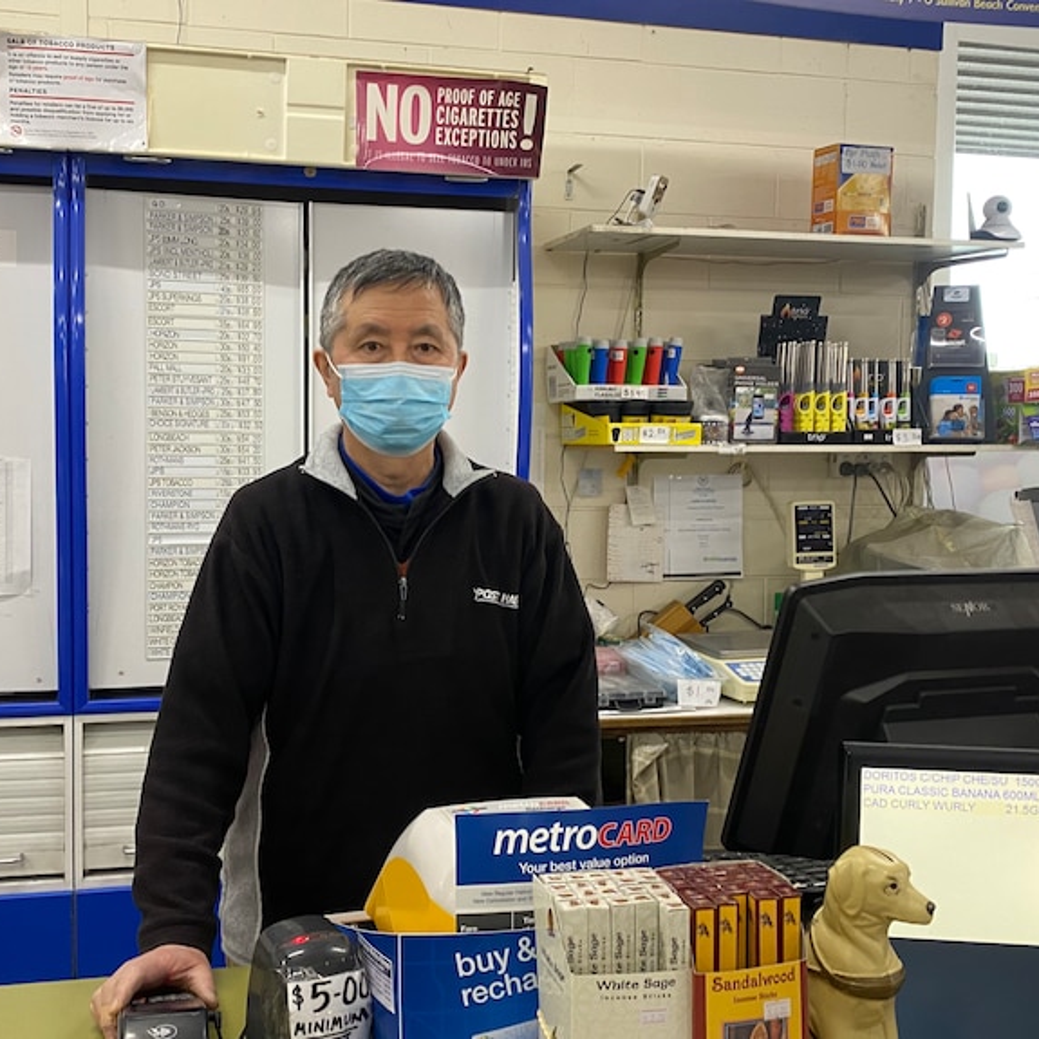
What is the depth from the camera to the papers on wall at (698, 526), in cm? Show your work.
Edges: (698, 474), (698, 578)
Physical size across the view: about 34.2 cm
Apparent size = 578 - 474 = 104 px
Focal length: about 1090 px
Depth = focal length * physical size / apparent size = 1090 * 34.2 / 104 = 358.4 cm
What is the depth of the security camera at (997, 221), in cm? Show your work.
Edges: (968, 233), (1021, 233)
Physical size across the view: about 16.3 cm
Apparent size = 1021 - 968 = 53 px
Depth = focal length * physical size / apparent size = 1090 * 16.3 / 53 = 335.2 cm
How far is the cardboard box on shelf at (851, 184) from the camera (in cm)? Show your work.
Edges: (851, 143), (851, 234)
Physical size across the view: about 27.5 cm
Apparent size = 234 - 143 = 91 px
Depth = focal length * physical size / apparent size = 1090 * 27.5 / 91 = 329.4 cm
